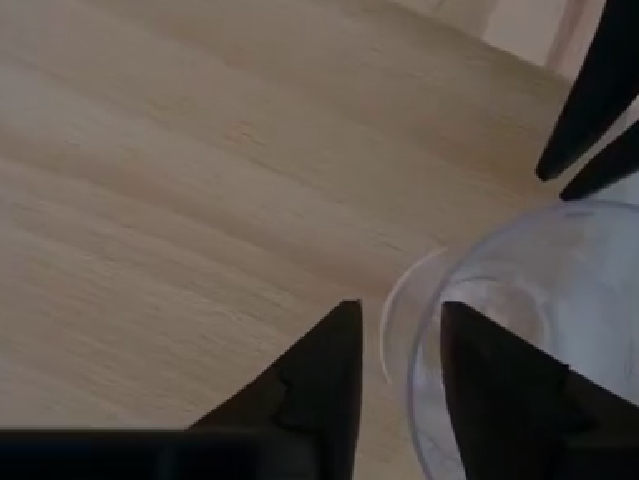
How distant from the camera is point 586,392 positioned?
0.215 ft

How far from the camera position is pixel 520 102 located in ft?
0.602

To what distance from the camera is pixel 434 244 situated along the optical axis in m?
0.182

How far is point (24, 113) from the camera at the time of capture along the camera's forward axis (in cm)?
18.8

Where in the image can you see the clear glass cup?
[581,351]

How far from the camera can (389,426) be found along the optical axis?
18.1 cm

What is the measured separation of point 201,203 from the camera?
0.185 m

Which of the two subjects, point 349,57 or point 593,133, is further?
point 349,57

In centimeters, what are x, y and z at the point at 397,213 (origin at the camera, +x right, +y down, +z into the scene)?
(2.7, -0.9, 18.3)

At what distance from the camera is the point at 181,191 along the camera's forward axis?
18.5cm

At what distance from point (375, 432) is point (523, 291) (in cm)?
7.0

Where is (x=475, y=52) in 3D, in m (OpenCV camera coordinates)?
(0.055, -0.066, 0.185)

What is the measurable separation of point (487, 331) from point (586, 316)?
0.372ft

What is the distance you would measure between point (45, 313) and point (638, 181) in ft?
0.686

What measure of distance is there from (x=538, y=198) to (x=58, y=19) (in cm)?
17.6

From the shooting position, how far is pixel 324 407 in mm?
64
